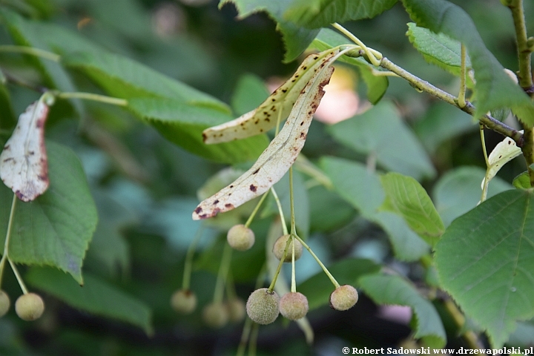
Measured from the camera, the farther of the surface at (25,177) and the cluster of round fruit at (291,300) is the surface at (25,177).
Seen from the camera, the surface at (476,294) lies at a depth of 0.189 m.
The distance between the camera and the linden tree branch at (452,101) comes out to 0.196 m.
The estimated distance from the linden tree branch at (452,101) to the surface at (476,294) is 0.045 m.
